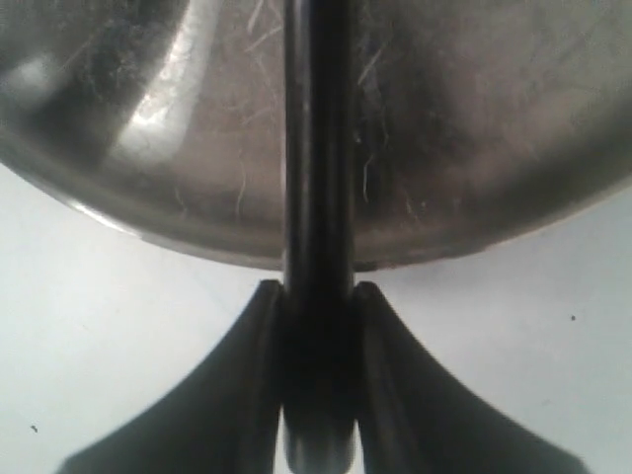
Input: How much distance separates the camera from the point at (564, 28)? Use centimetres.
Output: Approx. 11.4 cm
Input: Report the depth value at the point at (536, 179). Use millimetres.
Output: Approx. 120 mm
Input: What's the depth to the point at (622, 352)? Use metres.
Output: Approx. 0.136 m
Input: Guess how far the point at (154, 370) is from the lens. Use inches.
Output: Approx. 6.5 in
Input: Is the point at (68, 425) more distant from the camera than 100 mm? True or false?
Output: True
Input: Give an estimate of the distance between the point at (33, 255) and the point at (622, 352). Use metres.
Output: Approx. 0.180 m
